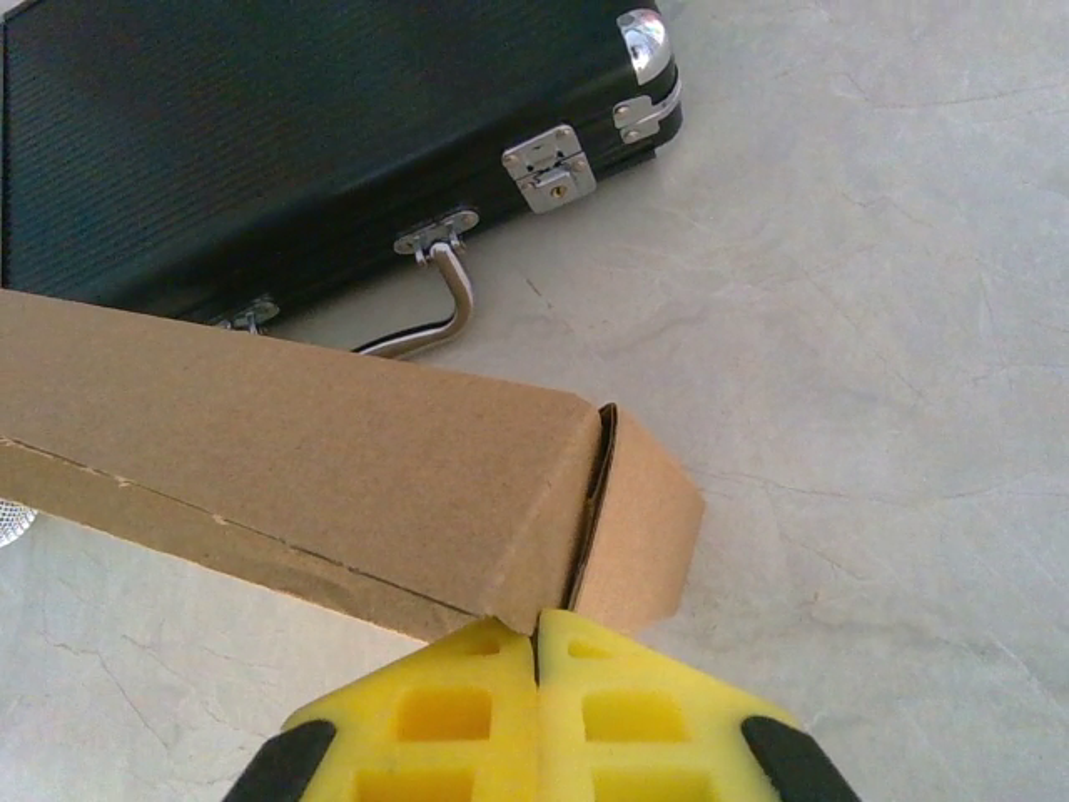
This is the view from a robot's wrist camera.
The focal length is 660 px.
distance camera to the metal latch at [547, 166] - 23.7 cm.
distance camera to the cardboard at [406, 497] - 10.0 cm.
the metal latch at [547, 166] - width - 2.6 cm.
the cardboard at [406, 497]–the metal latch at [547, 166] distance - 17.1 cm.
